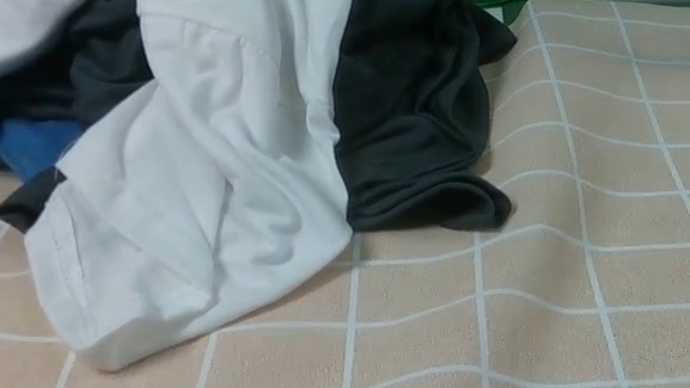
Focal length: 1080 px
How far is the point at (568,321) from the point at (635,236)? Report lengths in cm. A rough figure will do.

6 cm

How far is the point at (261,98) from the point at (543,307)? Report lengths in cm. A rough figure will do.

15 cm

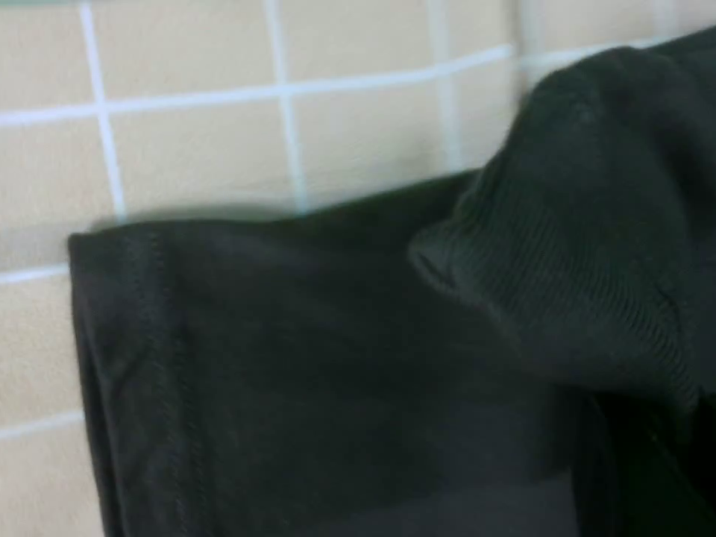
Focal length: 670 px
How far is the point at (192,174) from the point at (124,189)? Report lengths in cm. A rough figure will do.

2 cm

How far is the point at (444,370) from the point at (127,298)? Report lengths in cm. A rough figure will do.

9 cm

